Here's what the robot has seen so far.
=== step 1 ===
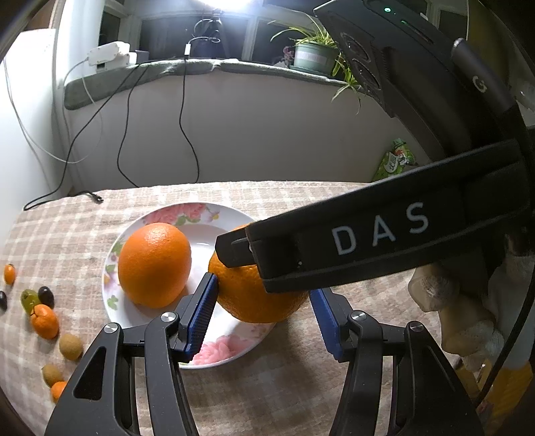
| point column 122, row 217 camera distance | 9 in. |
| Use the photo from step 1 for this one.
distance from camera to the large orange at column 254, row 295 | 4 in. |
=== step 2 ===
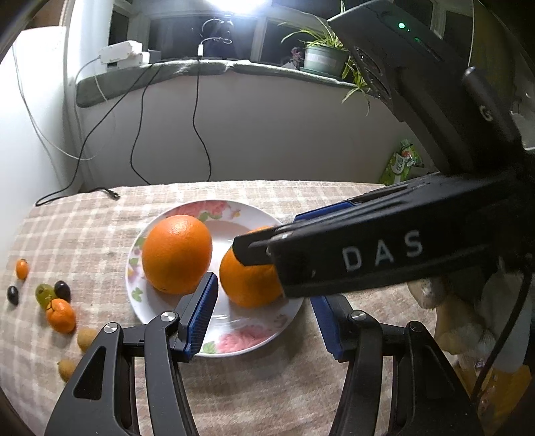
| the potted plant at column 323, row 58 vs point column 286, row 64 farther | Point column 286, row 64. |
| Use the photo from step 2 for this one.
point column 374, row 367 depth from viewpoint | 2 in. |
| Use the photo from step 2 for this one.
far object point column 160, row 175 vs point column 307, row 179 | Point column 307, row 179. |
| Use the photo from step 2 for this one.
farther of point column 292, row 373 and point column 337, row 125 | Point column 337, row 125. |
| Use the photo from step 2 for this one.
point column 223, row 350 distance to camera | 5 in. |
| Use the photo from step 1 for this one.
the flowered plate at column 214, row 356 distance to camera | 5 in. |
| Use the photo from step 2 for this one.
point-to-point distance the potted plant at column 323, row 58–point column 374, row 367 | 28 in. |
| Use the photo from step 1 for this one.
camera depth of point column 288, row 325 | 7 in. |
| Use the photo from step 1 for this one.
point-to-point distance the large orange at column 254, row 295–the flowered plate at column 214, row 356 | 3 in. |
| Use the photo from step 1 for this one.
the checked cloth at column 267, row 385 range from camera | 5 in. |
